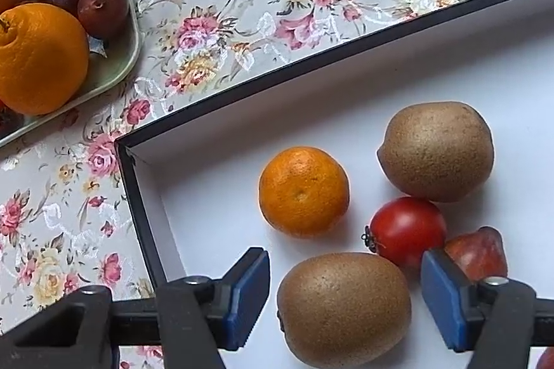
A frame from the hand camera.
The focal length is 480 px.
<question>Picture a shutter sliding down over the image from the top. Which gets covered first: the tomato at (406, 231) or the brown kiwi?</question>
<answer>The tomato</answer>
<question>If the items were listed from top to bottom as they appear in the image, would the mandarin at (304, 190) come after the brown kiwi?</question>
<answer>No</answer>
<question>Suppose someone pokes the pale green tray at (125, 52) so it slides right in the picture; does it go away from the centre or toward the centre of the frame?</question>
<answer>Toward the centre</answer>
